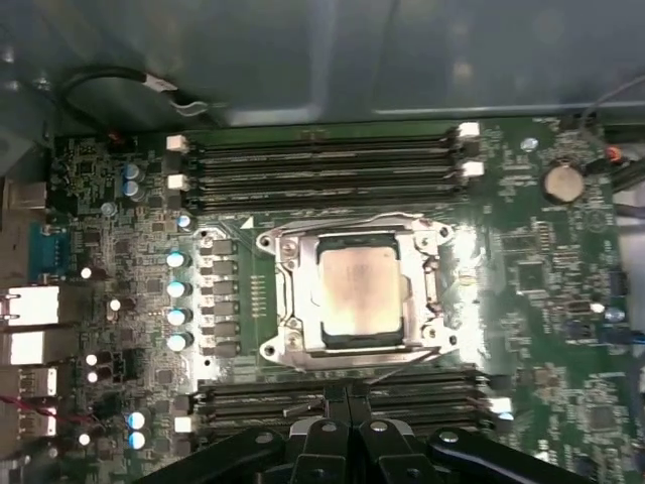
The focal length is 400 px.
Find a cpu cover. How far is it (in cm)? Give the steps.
Location: (289, 292)
Endpoints: (276, 295), (436, 287)
Apparent size = √((436 − 276)² + (295 − 287)²) = 160 px
Real size ≈ 8.1 cm
Distance = focal length × real size ÷ apparent size = 400 × 8.1 ÷ 160 = 20.2 cm
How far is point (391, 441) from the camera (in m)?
0.105
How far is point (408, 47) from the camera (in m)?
0.156
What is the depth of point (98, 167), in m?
0.212
